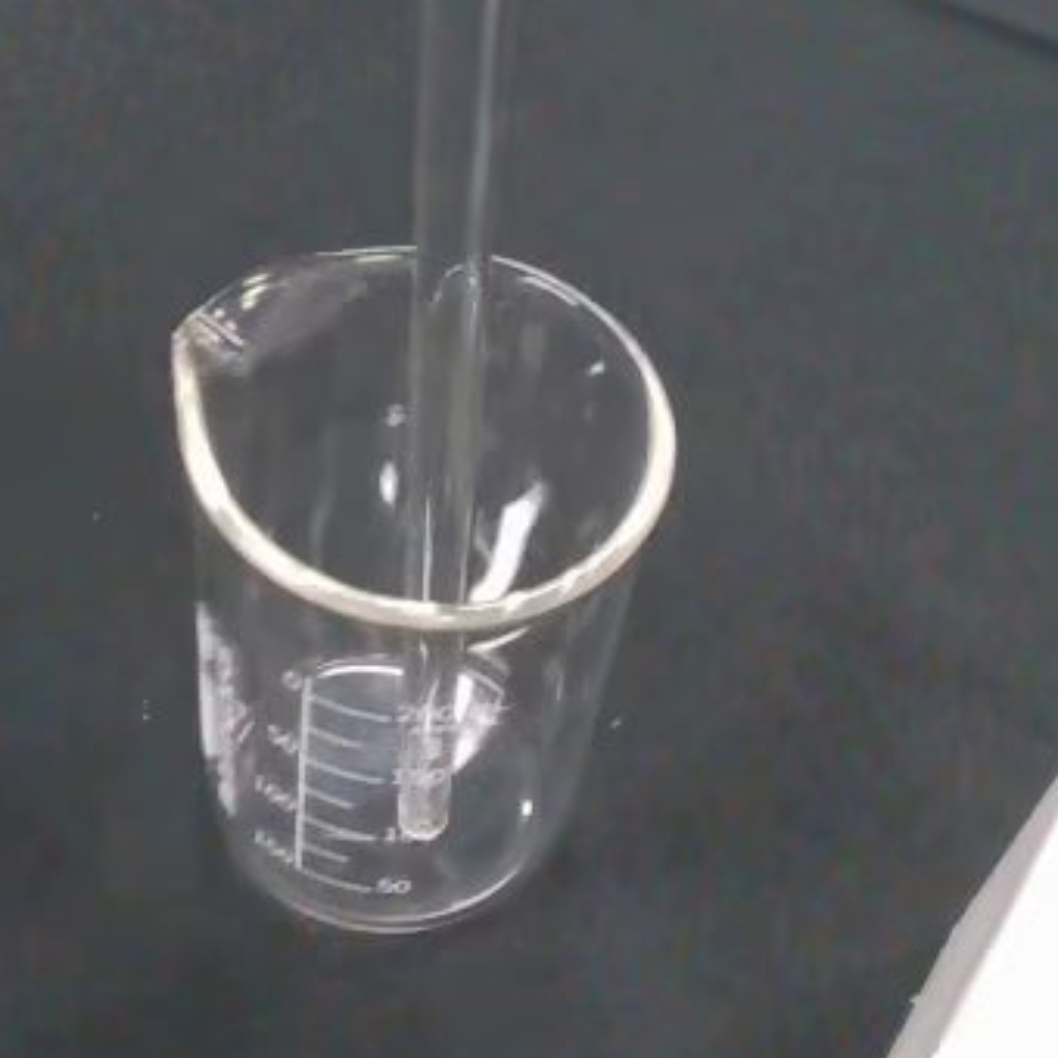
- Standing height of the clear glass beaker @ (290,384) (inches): 3.8
